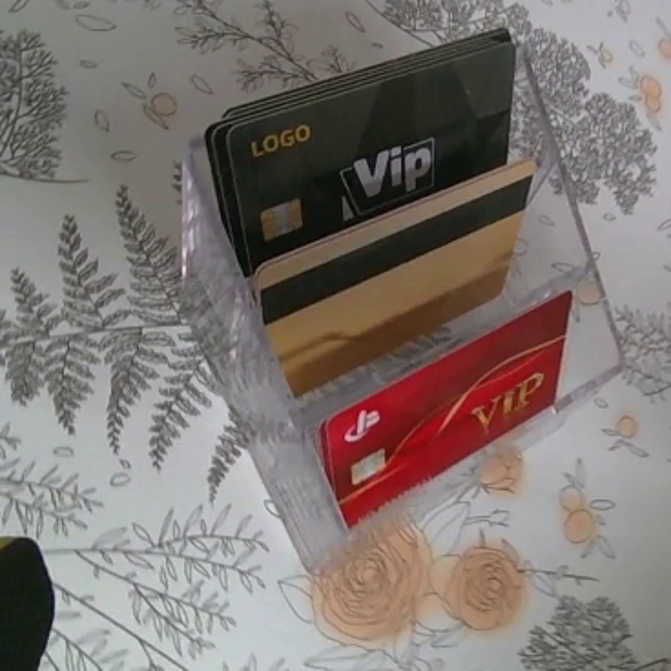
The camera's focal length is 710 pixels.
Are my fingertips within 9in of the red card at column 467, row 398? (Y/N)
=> Y
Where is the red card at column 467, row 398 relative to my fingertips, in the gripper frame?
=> The gripper should go 2.3cm to the right, 4.1cm down and 10.3cm forward.
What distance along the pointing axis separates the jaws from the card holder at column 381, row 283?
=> Estimated 10.1cm.
